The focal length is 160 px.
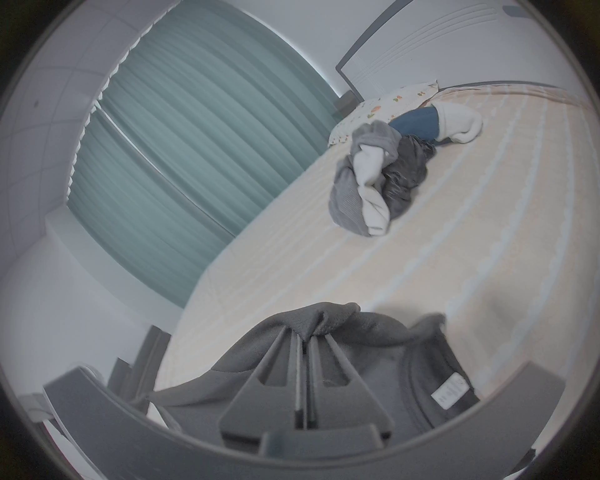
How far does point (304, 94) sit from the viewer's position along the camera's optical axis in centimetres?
115.6

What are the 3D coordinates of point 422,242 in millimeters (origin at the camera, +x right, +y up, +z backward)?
(177, -4, -201)

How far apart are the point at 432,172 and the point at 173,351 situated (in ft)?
4.100

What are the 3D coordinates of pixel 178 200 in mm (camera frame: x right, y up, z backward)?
(-1236, 405, -1392)

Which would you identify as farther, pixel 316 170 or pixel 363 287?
pixel 316 170

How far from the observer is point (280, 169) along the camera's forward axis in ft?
4.726

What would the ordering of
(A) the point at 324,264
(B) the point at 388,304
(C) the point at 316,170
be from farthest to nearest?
(C) the point at 316,170, (A) the point at 324,264, (B) the point at 388,304

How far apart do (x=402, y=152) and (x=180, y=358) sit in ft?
3.372

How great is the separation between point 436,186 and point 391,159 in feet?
0.336

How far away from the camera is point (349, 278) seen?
257 mm

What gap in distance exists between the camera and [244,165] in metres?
1.372

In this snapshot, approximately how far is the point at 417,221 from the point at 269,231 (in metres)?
0.618

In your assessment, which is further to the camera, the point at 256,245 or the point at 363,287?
the point at 256,245

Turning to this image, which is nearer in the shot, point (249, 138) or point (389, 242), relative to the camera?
point (389, 242)

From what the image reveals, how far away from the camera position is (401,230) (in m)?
0.242

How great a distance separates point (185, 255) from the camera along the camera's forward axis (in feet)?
5.544

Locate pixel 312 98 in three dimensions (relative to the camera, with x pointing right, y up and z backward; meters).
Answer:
(0.122, 1.291, -1.184)

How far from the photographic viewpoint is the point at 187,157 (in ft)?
4.023

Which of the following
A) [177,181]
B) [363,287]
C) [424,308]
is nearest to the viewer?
[424,308]

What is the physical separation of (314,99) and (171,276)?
262.0 cm

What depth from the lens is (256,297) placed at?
422mm

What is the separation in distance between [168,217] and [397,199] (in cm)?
198.7

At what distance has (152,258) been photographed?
1611mm
